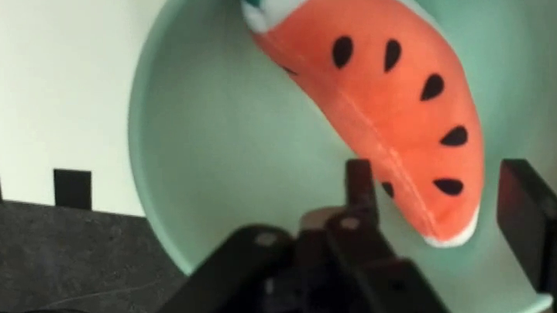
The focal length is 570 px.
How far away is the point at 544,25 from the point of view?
19.4 centimetres

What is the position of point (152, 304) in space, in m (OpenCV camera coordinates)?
(-0.285, 0.336, 1.352)

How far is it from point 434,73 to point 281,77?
0.070 metres

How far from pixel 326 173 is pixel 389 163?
50 mm

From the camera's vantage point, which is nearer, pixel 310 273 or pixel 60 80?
pixel 310 273

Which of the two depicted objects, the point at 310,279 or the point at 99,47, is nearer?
the point at 310,279

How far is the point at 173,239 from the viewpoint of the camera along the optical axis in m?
0.187

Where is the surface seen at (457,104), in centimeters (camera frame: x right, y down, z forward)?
(6.2, -1.8, 19.2)

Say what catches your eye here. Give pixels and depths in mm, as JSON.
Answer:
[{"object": "watermelon toy", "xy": [389, 77], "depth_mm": 190}, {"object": "pale mint bowl", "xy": [164, 77], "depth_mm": 171}]

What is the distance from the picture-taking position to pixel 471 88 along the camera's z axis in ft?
0.768

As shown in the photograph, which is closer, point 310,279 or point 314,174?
point 310,279

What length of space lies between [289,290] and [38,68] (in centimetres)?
18.4

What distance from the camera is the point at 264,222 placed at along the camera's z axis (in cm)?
22.1

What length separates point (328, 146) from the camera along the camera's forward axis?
0.246 metres

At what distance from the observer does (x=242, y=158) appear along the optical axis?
224 mm

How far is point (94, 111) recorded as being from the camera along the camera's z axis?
0.264 metres

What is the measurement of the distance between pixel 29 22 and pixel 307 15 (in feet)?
0.429

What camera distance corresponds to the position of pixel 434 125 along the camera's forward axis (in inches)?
7.61
